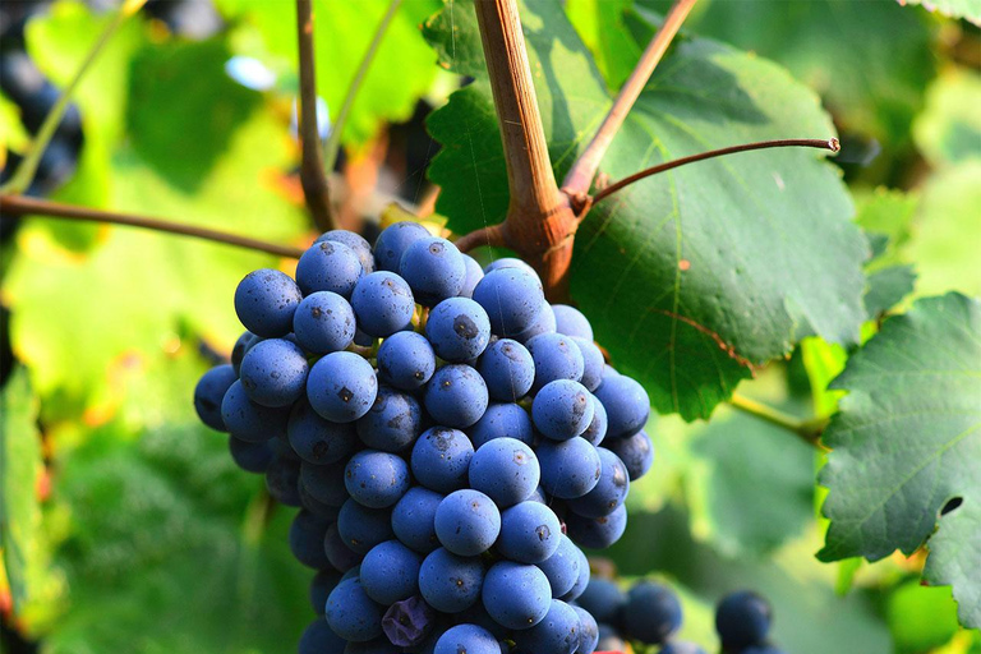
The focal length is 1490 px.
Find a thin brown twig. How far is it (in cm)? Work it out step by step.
Location: (718, 153)
Endpoints: (593, 197), (836, 138)
Size in the image = sqrt((836 - 593)**2 + (197 - 138)**2) = 250 px
Real size ~ 5.3 cm
Depth = focal length * real size / size in the image = 1490 * 5.3 / 250 = 31.6 cm
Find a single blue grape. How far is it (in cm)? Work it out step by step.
Location: (510, 299)
Endpoints: (493, 270), (526, 328)
Size in the image = sqrt((526 - 493)**2 + (328 - 270)**2) = 67 px
Real size ~ 1.4 cm
Depth = focal length * real size / size in the image = 1490 * 1.4 / 67 = 31.1 cm
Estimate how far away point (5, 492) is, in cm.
44.4
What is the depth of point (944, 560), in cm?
35.6
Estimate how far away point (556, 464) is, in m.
0.301
